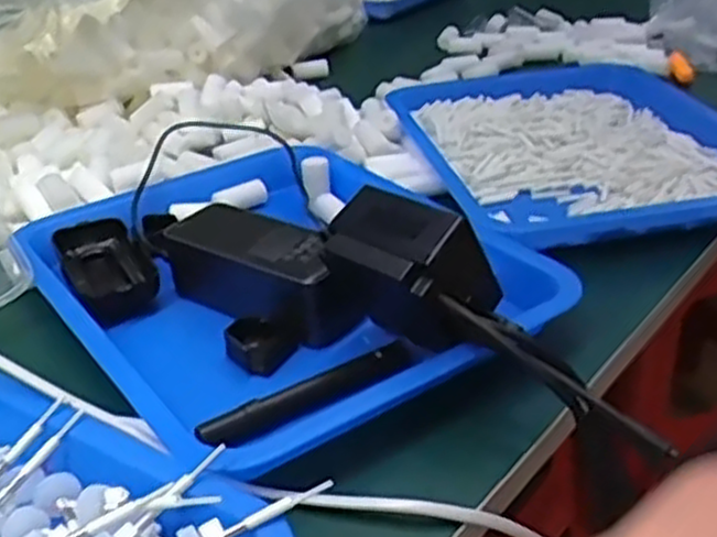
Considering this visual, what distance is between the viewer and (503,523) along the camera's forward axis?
1.284 ft

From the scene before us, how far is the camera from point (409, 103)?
0.80m

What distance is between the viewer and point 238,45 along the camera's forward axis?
85.0cm

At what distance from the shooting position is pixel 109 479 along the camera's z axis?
0.40 metres

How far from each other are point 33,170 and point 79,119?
123 millimetres

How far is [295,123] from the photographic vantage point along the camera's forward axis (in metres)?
0.80

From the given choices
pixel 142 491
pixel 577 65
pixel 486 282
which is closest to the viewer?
pixel 142 491

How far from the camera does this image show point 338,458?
469 millimetres

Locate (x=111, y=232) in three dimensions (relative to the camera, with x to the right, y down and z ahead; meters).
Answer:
(-0.181, -0.026, 0.624)

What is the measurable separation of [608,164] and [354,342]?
12.44 inches

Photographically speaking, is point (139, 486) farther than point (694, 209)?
No

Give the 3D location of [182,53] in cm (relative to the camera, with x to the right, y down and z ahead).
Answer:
(-16.7, -20.4, 80.9)

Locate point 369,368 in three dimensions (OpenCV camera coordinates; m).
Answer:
(0.006, 0.057, 0.485)

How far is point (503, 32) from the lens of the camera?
1033 mm

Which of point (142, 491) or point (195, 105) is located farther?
point (195, 105)

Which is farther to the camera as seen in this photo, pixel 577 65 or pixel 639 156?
pixel 577 65

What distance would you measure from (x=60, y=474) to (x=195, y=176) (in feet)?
1.03

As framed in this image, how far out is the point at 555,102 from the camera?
813 millimetres

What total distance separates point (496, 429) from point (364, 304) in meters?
0.10

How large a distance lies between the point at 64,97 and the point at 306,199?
31.8 centimetres

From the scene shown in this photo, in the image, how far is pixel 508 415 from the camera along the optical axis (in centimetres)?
45.3

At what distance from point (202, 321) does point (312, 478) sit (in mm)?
150

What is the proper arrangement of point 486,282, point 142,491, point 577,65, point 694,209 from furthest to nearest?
point 577,65 → point 694,209 → point 486,282 → point 142,491
